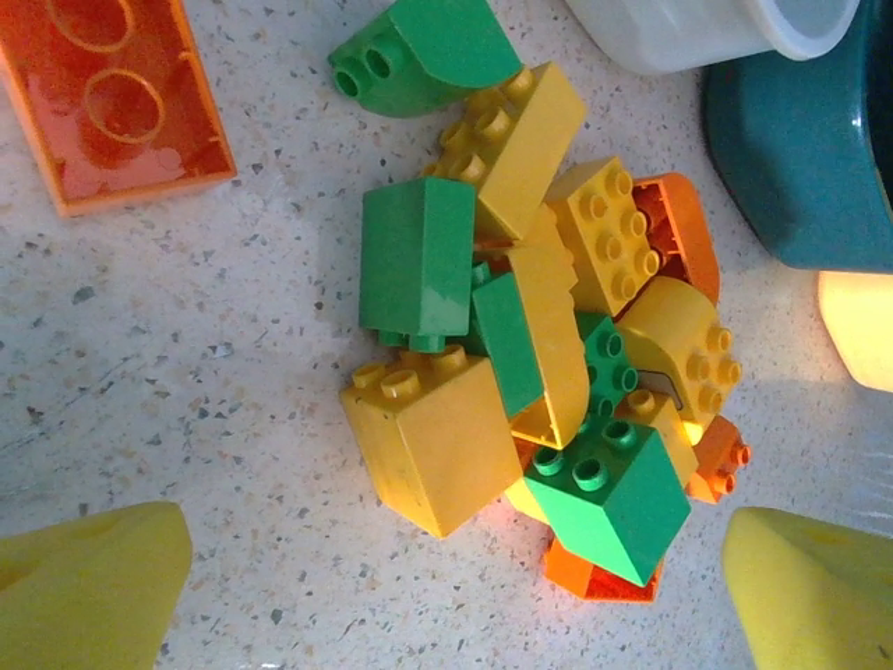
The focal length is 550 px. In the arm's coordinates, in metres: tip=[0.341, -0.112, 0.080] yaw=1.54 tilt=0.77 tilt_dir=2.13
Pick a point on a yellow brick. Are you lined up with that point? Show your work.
Yellow brick: pixel (433, 447)
Spot straight below the gripper: (295, 446)
Gap right in the picture ≈ 0.023 m
Gap up in the picture ≈ 0.004 m
Picture right, in the arm's axes = (cos(yaw), sin(yaw)) = (cos(1.54), sin(1.54)) = (0.031, 1.000)
Picture up, in the arm's axes = (-sin(yaw), cos(yaw)) = (-1.000, 0.031)
Move = gap right × picture right + gap up × picture up = 0.023 × (0.031, 1.000) + 0.004 × (-1.000, 0.031) = (-0.003, 0.023) m
Goal = tip + move = (0.341, -0.112) + (-0.003, 0.023) = (0.338, -0.089) m
Distance to move = √((-0.003)² + 0.023²) = 0.023 m
Lined up (within 0.02 m)? 0.023 ≥ 0.02, so no
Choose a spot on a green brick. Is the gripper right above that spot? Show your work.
Green brick: pixel (427, 49)
Spot straight below the gripper: (295, 446)
Gap right in the picture ≈ 0.020 m
Gap up in the picture ≈ 0.098 m
Picture right, in the arm's axes = (cos(yaw), sin(yaw)) = (cos(1.54), sin(1.54)) = (0.031, 1.000)
Picture up, in the arm's axes = (-sin(yaw), cos(yaw)) = (-1.000, 0.031)
Move = gap right × picture right + gap up × picture up = 0.020 × (0.031, 1.000) + 0.098 × (-1.000, 0.031) = (-0.097, 0.023) m
Goal = tip + move = (0.341, -0.112) + (-0.097, 0.023) = (0.244, -0.089) m
Distance to move = √((-0.097)² + 0.023²) = 0.100 m
Lined up (within 0.02 m)? 0.100 ≥ 0.02, so no
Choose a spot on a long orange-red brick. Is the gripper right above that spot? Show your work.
Long orange-red brick: pixel (112, 92)
Spot straight below the gripper: (295, 446)
Gap right in the picture ≈ -0.042 m
Gap up in the picture ≈ 0.079 m
Picture right, in the arm's axes = (cos(yaw), sin(yaw)) = (cos(1.54), sin(1.54)) = (0.031, 1.000)
Picture up, in the arm's axes = (-sin(yaw), cos(yaw)) = (-1.000, 0.031)
Move = gap right × picture right + gap up × picture up = -0.042 × (0.031, 1.000) + 0.079 × (-1.000, 0.031) = (-0.080, -0.040) m
Goal = tip + move = (0.341, -0.112) + (-0.080, -0.040) = (0.261, -0.152) m
Distance to move = √((-0.080)² + (-0.040)²) = 0.089 m
Lined up (within 0.02 m)? 0.089 ≥ 0.02, so no
